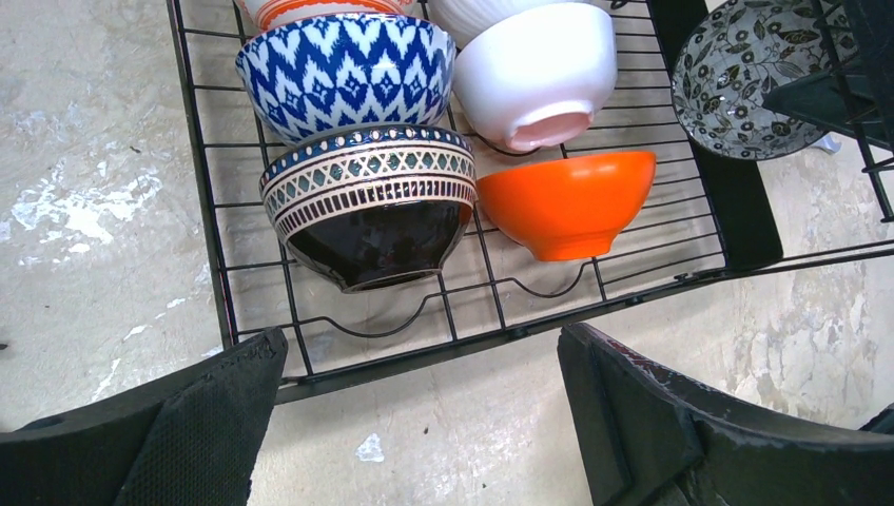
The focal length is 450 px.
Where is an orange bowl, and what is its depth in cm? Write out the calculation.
Position in the image: (560, 205)
Endpoints: (493, 221), (645, 197)
Size in the image = √((645 − 493)² + (221 − 197)²) = 154 px
Actual size ≈ 9.0 cm
Depth = focal length × actual size ÷ size in the image = 450 × 9.0 ÷ 154 = 26.3 cm
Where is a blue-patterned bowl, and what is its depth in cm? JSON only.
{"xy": [336, 71], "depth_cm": 19.7}
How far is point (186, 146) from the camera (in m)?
0.269
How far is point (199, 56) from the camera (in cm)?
28.3
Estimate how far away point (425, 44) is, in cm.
21.1
